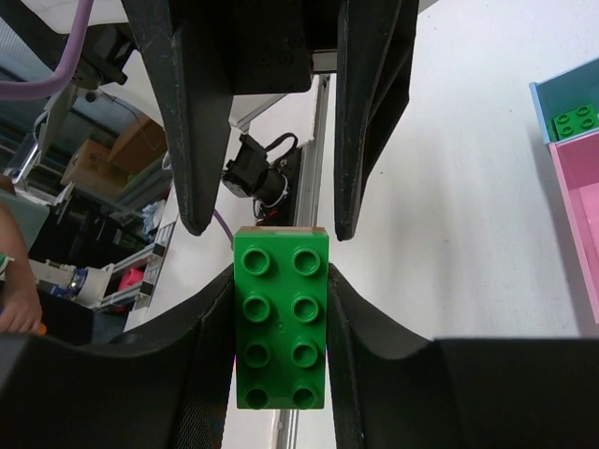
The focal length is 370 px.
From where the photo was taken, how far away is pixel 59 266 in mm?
1113

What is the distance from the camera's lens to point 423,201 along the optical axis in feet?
1.501

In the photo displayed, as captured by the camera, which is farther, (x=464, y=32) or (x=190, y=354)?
(x=464, y=32)

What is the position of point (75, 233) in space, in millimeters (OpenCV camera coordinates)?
(-1278, 20, 2069)

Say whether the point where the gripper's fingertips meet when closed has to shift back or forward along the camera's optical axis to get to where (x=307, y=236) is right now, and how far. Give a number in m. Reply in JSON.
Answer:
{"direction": "back", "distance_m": 0.027}

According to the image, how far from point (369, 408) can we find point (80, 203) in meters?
2.562

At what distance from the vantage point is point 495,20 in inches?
19.84

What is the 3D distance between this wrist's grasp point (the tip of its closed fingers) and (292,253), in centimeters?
2.9

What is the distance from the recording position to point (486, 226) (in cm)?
38.6

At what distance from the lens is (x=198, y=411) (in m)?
0.081

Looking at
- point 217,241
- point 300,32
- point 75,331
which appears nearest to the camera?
point 300,32

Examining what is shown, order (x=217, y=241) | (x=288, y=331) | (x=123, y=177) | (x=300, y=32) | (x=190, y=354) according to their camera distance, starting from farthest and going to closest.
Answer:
(x=123, y=177), (x=217, y=241), (x=300, y=32), (x=288, y=331), (x=190, y=354)

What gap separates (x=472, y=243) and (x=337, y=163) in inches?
12.66

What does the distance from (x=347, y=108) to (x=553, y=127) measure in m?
0.345

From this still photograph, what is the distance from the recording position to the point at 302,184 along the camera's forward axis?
0.648 m

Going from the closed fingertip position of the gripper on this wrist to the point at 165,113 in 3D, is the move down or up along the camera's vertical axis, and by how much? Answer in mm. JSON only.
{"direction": "up", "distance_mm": 56}

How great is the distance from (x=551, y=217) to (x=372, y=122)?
0.287 meters

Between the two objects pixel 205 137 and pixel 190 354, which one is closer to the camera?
pixel 190 354

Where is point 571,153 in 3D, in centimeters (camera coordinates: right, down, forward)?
(22.5, -6.3, 30.1)

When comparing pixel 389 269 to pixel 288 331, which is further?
pixel 389 269

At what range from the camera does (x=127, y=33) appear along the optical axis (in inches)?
15.78

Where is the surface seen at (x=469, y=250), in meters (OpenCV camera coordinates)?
(0.180, 0.022, 0.388)

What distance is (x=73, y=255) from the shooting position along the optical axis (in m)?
1.960

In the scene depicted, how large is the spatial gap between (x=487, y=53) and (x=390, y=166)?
19.3 centimetres

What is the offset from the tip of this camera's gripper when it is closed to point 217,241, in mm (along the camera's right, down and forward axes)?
(-171, 9, 642)

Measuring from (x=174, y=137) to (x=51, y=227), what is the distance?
2269mm

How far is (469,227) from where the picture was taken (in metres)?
0.399
